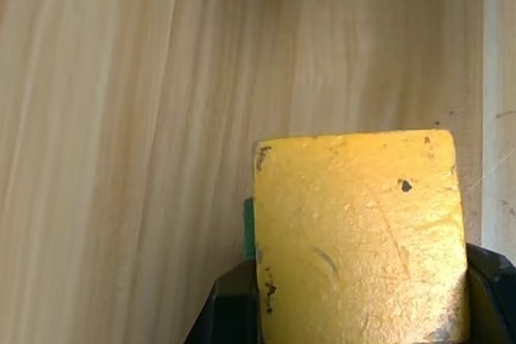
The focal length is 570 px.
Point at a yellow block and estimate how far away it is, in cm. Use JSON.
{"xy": [357, 213], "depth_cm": 11.0}
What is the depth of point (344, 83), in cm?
24.7
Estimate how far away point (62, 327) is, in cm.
23.0
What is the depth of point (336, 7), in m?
0.254
